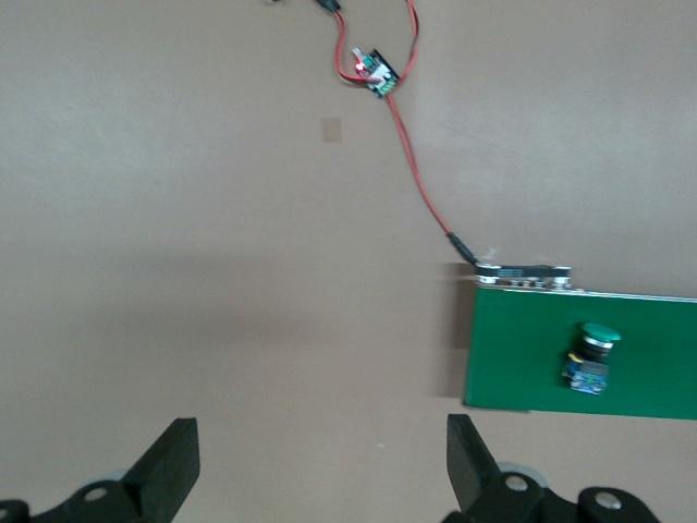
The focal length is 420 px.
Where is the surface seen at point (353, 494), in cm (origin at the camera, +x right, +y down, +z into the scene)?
(0.2, 33.4, 61.4)

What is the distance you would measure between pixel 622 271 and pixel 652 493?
0.33m

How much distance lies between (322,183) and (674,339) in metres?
0.47

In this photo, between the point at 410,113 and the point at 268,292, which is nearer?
the point at 410,113

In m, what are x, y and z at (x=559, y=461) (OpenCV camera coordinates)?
(0.297, 0.280, 0.600)

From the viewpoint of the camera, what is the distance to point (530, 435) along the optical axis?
594 millimetres

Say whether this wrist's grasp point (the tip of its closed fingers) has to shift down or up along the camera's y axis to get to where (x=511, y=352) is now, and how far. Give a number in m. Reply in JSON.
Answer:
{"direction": "down", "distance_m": 0.041}

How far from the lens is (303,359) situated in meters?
0.58

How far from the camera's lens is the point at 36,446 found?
609mm

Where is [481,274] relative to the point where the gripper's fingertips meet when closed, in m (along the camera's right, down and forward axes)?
(0.162, -0.053, 0.330)

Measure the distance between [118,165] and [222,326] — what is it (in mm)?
250

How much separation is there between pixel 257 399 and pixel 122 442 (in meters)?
0.21

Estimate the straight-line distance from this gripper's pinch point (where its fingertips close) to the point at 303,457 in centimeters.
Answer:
49.4

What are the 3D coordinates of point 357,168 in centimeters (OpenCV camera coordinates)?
(0.7, -12.5, 53.8)

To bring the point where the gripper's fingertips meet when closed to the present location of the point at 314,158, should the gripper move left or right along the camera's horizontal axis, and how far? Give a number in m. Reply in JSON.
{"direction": "left", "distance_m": 0.038}

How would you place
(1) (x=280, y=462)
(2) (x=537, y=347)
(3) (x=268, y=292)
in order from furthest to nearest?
(1) (x=280, y=462), (3) (x=268, y=292), (2) (x=537, y=347)

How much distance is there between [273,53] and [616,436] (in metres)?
0.69

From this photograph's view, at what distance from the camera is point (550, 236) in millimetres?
548

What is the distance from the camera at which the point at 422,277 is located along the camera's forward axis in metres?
0.56

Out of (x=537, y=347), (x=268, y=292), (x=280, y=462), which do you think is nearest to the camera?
(x=537, y=347)

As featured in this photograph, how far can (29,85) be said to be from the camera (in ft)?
1.73

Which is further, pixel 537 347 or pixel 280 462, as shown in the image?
pixel 280 462

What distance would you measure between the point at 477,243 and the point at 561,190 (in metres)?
0.12

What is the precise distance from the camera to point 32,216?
554 mm

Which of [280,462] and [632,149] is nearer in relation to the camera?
[632,149]

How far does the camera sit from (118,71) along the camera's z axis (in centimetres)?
52.2

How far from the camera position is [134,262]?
1.845 feet
